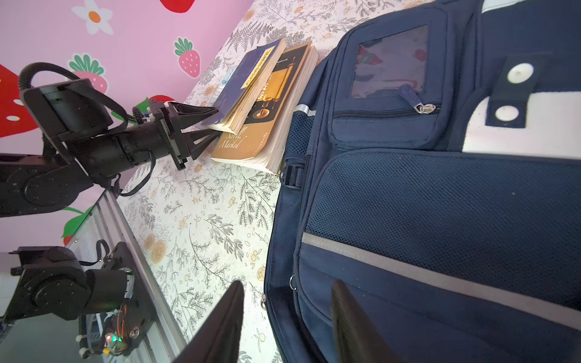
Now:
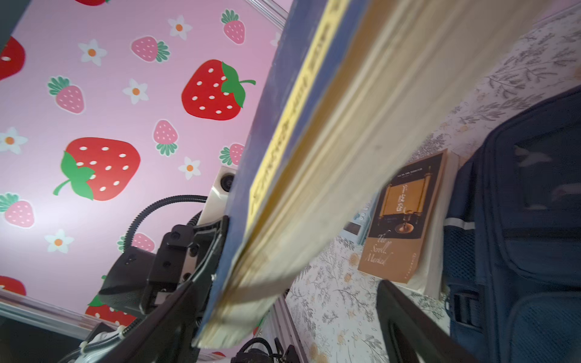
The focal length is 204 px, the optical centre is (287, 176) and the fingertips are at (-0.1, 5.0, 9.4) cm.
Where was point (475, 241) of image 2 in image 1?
[313, 124]
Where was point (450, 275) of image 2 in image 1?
[289, 151]
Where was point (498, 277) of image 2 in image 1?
[321, 148]
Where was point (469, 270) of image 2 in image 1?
[303, 147]
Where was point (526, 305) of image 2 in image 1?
[332, 161]
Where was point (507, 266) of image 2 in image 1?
[328, 139]
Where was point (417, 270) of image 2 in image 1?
[264, 148]
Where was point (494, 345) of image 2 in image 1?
[306, 195]
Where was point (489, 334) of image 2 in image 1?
[305, 187]
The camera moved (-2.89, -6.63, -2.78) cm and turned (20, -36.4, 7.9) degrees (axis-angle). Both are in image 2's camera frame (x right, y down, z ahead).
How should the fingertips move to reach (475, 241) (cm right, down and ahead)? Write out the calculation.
Same point in image 1: (313, 124)
Lens distortion: small, but non-square pixels can throw off triangulation
Depth by eye ≈ 23.7 cm
Right of the camera ≈ 22.1 cm
Down from the camera ≈ 7.1 cm
Offset = (right, down, depth) − fingertips = (22.1, 7.1, 23.7) − (-0.1, 5.0, 9.4) = (22.2, 2.1, 14.3) cm
Would the fingertips close on that exact spot? no
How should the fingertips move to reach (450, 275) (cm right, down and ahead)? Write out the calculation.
Same point in image 1: (289, 151)
Lens distortion: small, but non-square pixels can throw off triangulation
Depth by eye ≈ 24.8 cm
Right of the camera ≈ 20.0 cm
Down from the camera ≈ 11.3 cm
Offset = (right, down, depth) − fingertips = (20.0, 11.3, 24.8) − (-0.1, 5.0, 9.4) = (20.1, 6.3, 15.4) cm
Would the fingertips close on that exact spot? no
